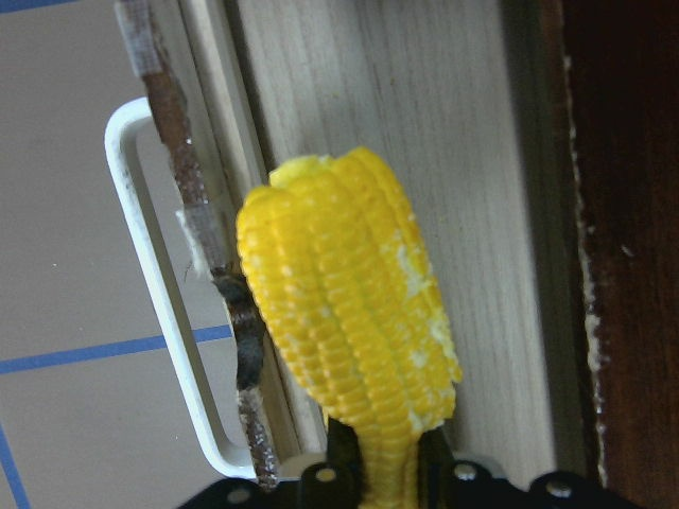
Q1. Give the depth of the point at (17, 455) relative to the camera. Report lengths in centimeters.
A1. approx. 38.3 cm

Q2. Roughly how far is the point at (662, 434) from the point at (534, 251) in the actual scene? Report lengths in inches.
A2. approx. 3.8 in

